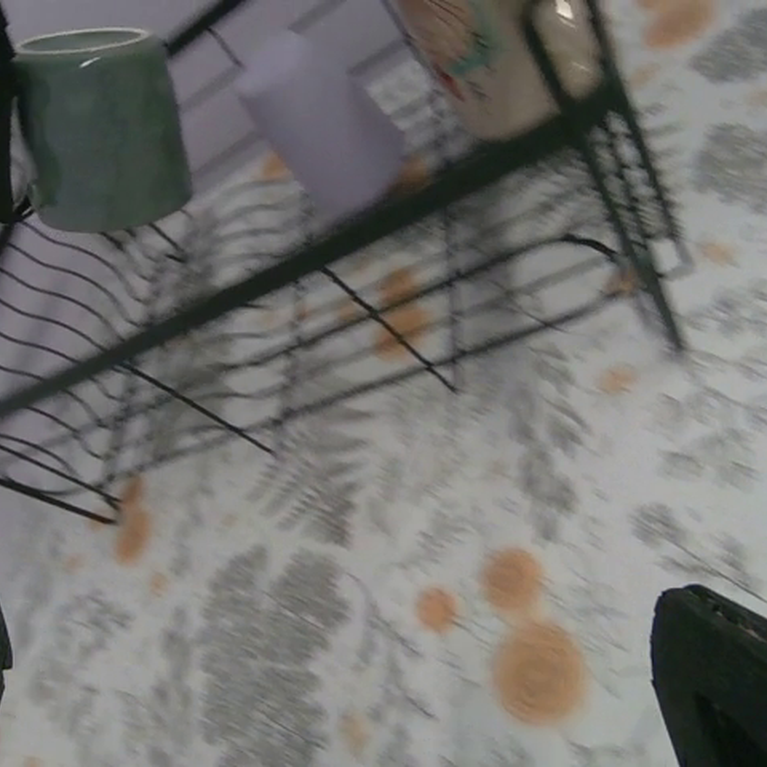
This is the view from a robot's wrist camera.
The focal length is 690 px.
How far does the hand need to go straight ahead to be even with the dish rack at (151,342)?
[A] 14cm [B] 21cm
B
What advance is still needed to bring the fingertips level with the mint green mug?
[A] 18cm [B] 29cm
B
How far must the arm move sideways so the gripper is aligned with the dish rack?
[A] 7cm left [B] 7cm right
A
From the jaws, how far left or right is the mint green mug?
[A] 11cm left [B] 11cm right
A
